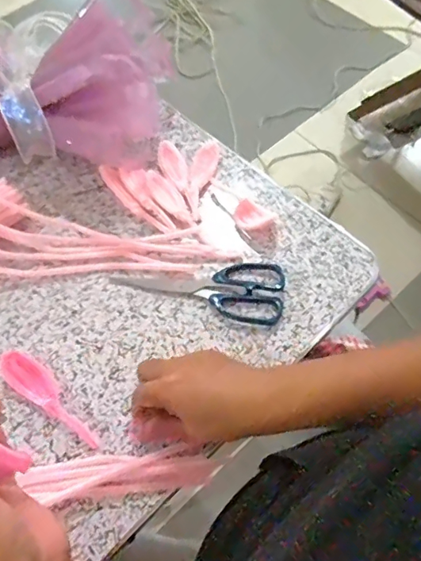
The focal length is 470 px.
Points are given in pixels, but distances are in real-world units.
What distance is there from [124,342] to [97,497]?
5.73 inches

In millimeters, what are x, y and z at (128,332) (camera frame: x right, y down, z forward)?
(-85, 53, 484)

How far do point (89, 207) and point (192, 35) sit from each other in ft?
4.762

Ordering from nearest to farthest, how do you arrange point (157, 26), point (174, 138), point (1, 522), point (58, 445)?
point (1, 522), point (58, 445), point (174, 138), point (157, 26)

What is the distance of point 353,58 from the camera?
1905 mm

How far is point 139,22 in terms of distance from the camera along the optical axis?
5.646ft

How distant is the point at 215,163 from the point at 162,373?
0.967ft

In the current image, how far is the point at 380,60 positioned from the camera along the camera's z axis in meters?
1.874

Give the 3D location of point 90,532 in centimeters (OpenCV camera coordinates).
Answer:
(-10.1, 21.3, 39.5)

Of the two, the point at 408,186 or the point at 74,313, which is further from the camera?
the point at 408,186

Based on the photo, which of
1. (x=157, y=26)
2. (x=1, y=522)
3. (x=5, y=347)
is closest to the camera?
(x=1, y=522)

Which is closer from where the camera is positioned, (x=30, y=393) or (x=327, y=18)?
(x=30, y=393)

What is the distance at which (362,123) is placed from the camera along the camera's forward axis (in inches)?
59.89

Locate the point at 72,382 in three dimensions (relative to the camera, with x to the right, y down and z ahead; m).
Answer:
(-0.135, 0.100, 0.458)

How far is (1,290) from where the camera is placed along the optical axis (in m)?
0.510

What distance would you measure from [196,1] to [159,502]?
1924mm

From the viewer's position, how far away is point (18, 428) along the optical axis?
43.9 centimetres

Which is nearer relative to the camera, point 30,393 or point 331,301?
point 30,393

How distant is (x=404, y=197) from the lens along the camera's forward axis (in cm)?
137.8

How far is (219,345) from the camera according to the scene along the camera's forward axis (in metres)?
0.473

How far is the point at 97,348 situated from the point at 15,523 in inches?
8.20

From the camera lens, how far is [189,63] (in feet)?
5.604

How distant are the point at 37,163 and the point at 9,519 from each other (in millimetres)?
442
